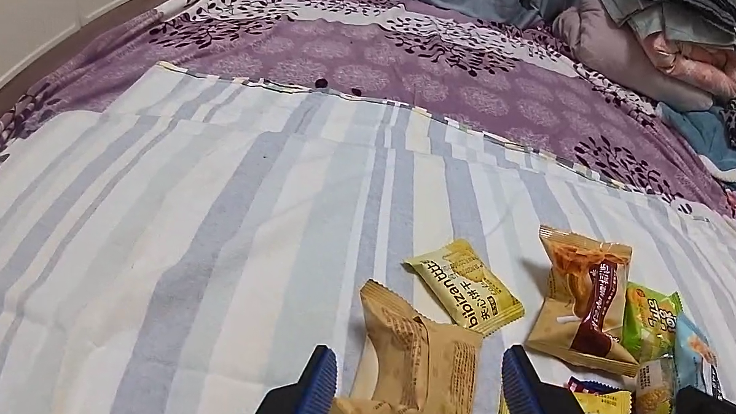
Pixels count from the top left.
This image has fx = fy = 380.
distance from the small yellow packet at (464,287) to the bed at (175,238):
20 centimetres.
distance from the purple flowered cover at (359,48) to the crumpled tan packet at (414,398):
72 centimetres.
the small yellow packet at (464,287) long side:
7 centimetres.
